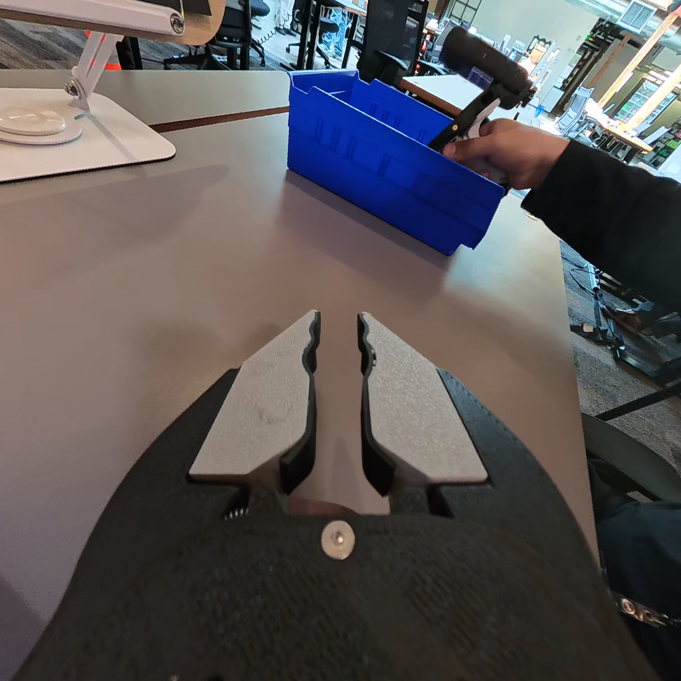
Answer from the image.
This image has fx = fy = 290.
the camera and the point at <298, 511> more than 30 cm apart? No
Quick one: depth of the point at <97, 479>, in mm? 145 mm
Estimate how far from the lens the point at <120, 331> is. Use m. 0.194 m
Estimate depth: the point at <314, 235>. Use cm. 33.1 cm
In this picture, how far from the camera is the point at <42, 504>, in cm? 13.3 cm
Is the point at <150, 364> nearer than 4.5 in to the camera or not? No
